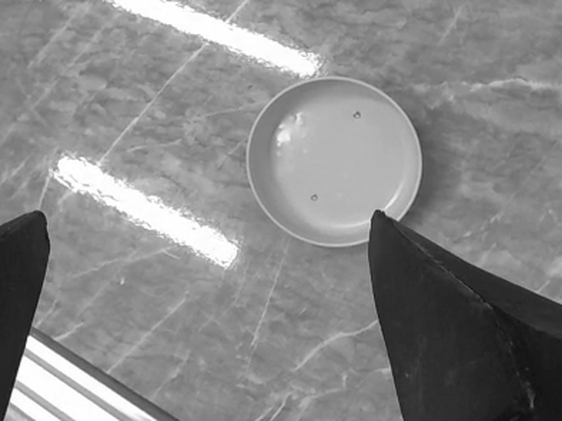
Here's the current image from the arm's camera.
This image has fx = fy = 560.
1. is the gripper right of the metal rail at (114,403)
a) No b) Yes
b
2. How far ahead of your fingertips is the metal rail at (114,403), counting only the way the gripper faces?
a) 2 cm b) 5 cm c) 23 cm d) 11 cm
b
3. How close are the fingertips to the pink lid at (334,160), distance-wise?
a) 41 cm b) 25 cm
b
